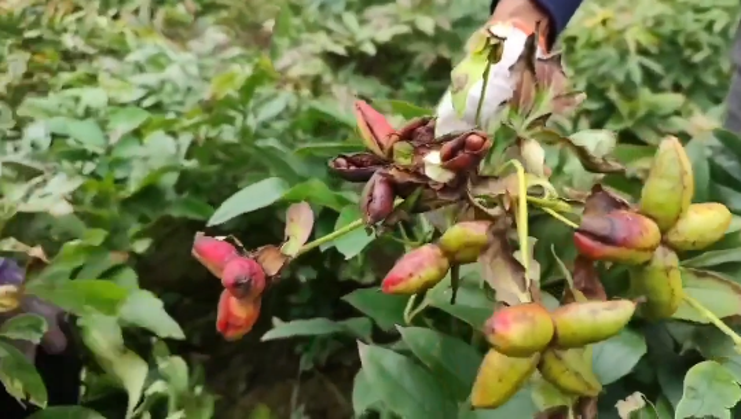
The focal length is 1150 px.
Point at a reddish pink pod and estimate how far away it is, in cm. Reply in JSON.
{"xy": [235, 316], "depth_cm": 61.2}
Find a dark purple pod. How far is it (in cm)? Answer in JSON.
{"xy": [356, 166], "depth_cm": 67.1}
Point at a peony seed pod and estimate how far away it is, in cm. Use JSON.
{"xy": [668, 184], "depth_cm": 58.9}
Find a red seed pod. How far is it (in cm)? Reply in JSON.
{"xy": [617, 238], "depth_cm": 57.5}
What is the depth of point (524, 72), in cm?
64.5
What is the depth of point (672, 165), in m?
0.592
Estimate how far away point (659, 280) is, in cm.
60.7
